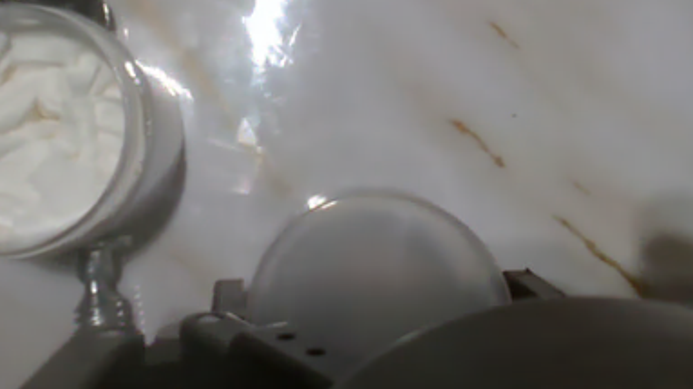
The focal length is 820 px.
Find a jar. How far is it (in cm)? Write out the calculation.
Location: (147, 170)
Endpoints: (28, 6), (28, 256)
Apparent size = 256 - 6 = 250 px
Physical size ~ 6.3 cm
Depth = focal length * physical size / apparent size = 820 * 6.3 / 250 = 20.7 cm
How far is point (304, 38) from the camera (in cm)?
26.7
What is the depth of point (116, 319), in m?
0.254
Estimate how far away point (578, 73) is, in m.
0.262
